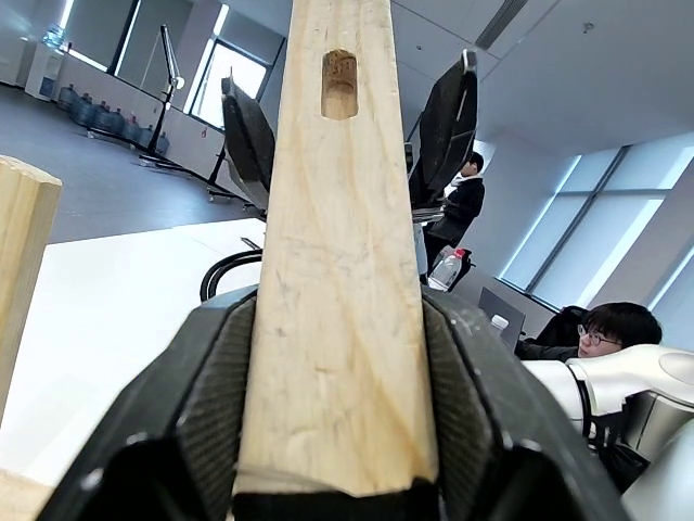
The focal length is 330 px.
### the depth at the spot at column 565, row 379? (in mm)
That's 299 millimetres.

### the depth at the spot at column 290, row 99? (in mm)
That's 107 millimetres.

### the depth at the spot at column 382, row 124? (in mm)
That's 104 millimetres.

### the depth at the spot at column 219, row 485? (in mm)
That's 62 millimetres.

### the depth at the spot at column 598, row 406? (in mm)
That's 284 millimetres.

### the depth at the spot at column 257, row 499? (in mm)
That's 63 millimetres.

